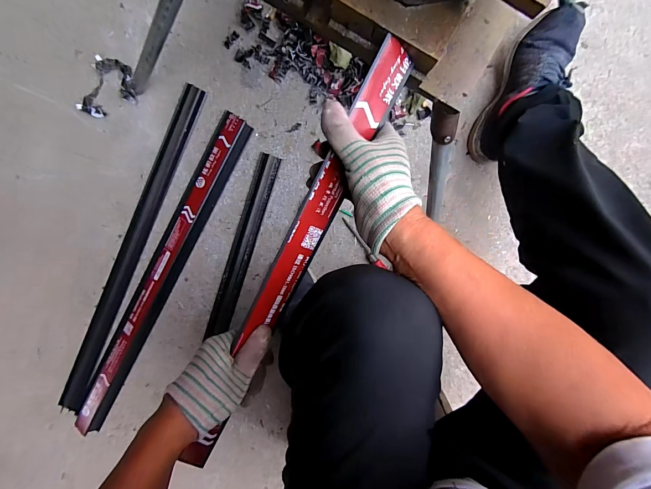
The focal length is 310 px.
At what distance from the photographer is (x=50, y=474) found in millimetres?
808

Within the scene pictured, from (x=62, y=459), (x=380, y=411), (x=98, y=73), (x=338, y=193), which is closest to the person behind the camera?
(x=380, y=411)

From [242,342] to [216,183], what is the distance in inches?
15.86

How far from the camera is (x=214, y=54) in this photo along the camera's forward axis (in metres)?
0.633

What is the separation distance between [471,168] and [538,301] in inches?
19.00

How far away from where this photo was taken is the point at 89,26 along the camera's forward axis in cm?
61.5

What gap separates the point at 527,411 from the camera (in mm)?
244

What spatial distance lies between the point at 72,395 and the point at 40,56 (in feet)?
2.455

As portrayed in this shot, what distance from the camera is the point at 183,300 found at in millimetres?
712

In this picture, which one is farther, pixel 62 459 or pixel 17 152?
pixel 62 459

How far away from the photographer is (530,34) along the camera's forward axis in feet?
1.802

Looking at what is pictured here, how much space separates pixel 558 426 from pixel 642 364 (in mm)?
120

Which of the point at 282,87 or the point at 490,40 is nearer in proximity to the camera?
the point at 490,40

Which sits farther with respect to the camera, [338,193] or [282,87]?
[282,87]

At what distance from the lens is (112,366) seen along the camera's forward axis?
71.1 centimetres

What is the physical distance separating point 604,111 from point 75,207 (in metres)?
1.138

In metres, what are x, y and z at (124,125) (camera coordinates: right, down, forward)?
(-0.418, -0.248, 0.646)

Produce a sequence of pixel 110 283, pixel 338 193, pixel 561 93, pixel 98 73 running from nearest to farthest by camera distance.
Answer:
1. pixel 338 193
2. pixel 561 93
3. pixel 98 73
4. pixel 110 283

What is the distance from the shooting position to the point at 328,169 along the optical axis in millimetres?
311

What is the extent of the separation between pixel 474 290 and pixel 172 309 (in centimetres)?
66.6

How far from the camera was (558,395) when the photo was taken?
0.741 ft

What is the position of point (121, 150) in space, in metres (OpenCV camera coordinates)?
(-0.428, -0.197, 0.654)

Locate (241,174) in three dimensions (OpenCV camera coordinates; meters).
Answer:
(-0.180, -0.150, 0.666)
